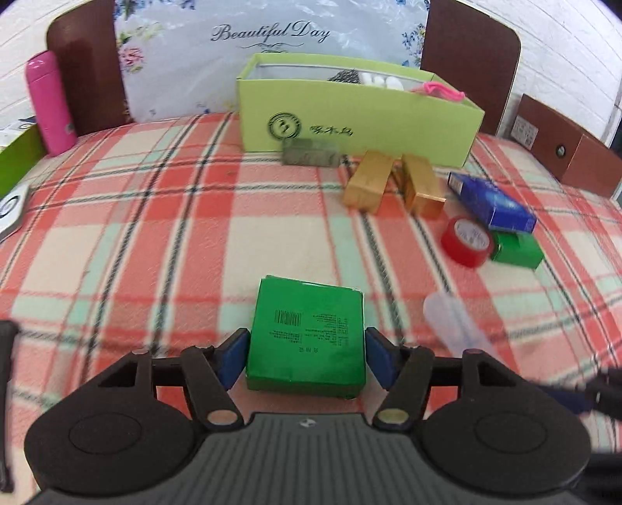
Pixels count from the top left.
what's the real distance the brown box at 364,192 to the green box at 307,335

Somewhere around 14.3 centimetres.

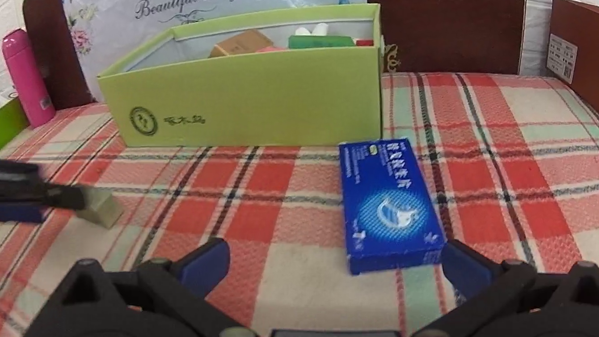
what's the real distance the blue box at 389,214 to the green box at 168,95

Somewhere around 21.5 centimetres.

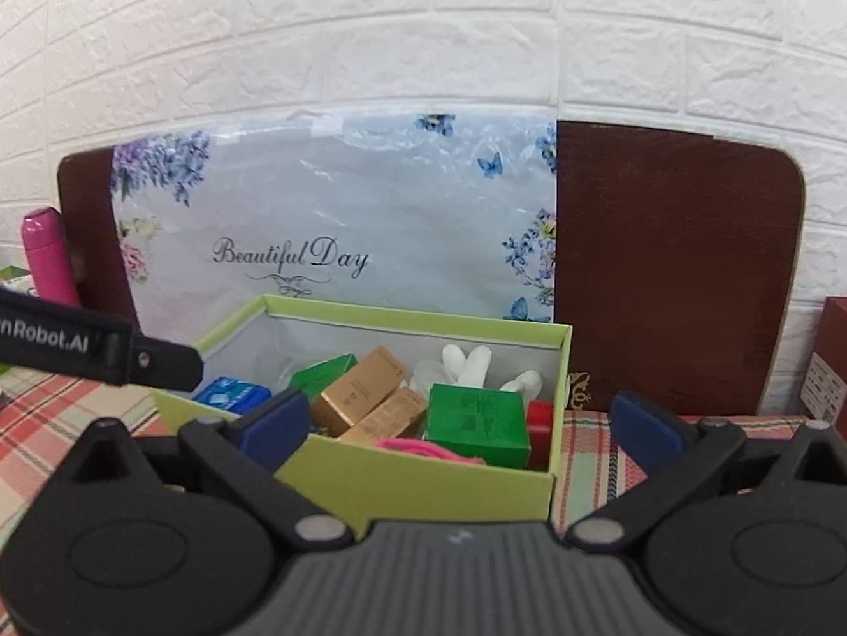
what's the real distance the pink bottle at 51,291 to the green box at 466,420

Somewhere around 56.4 centimetres.

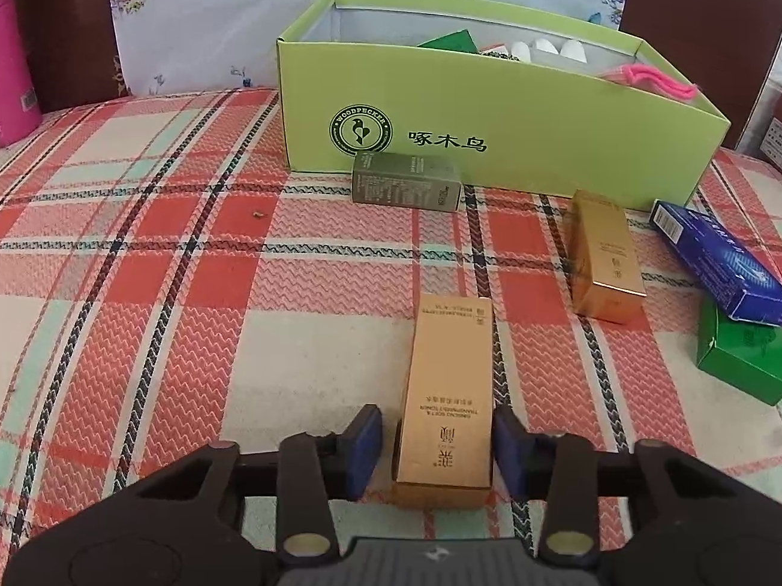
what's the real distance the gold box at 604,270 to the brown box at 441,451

Somewhere around 12.6 centimetres.

